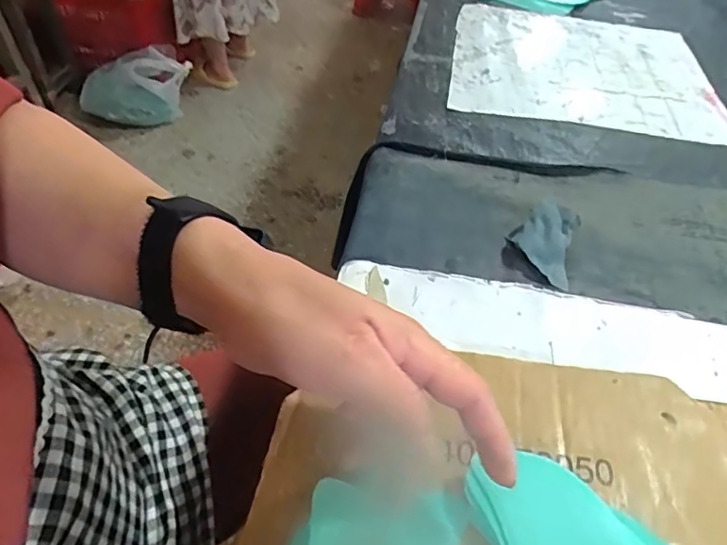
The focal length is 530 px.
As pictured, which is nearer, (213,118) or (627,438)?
(627,438)

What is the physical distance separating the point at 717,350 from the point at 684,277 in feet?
0.234

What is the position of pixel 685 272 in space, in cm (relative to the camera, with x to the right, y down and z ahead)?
(26.2, 0.0, 41.6)

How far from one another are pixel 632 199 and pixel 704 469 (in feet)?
0.861

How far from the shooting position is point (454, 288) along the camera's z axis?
0.399 metres

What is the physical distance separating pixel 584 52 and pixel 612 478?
583 mm

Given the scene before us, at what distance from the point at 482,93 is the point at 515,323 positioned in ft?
1.097

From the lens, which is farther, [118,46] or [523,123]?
[118,46]

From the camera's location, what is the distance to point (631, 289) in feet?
1.315

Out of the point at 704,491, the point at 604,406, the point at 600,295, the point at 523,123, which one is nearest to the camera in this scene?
the point at 704,491

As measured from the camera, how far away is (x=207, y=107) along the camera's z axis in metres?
1.851

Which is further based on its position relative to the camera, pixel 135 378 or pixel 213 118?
pixel 213 118

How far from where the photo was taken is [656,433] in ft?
0.984

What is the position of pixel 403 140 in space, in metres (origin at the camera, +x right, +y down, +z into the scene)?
(0.040, -0.131, 0.522)

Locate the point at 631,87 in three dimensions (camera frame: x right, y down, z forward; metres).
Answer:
(0.323, -0.224, 0.619)

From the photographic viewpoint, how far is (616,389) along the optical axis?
32.3 cm

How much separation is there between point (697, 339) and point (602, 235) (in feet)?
0.373

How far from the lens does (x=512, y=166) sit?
0.491 metres

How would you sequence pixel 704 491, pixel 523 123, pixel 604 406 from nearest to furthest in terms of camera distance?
1. pixel 704 491
2. pixel 604 406
3. pixel 523 123

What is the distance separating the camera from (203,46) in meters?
1.948

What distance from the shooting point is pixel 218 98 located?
1.904 m

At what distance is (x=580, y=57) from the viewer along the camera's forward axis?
0.673m

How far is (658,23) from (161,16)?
1.593 metres
